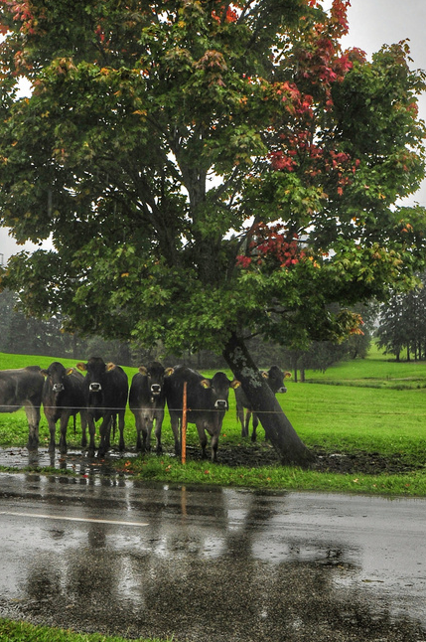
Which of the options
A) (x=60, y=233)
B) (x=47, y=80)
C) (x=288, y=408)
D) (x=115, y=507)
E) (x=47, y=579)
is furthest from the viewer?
(x=288, y=408)

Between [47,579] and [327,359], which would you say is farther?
[327,359]

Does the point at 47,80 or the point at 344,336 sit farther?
the point at 344,336

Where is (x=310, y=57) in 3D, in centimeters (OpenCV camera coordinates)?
(209, -566, 1399)

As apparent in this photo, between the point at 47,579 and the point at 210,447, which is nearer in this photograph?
the point at 47,579

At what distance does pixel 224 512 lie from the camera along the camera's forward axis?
954cm

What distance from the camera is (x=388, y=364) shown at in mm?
23527

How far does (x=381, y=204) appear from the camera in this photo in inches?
536

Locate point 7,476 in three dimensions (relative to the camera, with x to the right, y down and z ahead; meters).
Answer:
(-4.00, 3.03, 12.49)

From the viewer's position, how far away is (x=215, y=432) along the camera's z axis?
14.9 m

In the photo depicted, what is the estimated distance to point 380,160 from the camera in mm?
14601

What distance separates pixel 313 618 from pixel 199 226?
30.7ft

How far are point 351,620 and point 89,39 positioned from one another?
11896 millimetres

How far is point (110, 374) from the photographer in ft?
53.0

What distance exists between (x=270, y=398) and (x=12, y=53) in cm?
974

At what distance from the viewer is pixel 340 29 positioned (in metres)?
14.8

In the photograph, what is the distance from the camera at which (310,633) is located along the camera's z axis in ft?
16.4

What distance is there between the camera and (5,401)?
52.1 feet

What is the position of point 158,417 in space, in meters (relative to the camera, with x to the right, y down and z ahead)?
(-1.36, 2.43, 16.05)

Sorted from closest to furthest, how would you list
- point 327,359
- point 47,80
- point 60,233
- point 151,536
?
point 151,536 < point 47,80 < point 60,233 < point 327,359

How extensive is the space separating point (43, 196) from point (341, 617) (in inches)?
441

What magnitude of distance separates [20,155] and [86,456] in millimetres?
7168

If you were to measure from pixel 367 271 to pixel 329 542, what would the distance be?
6.01 metres
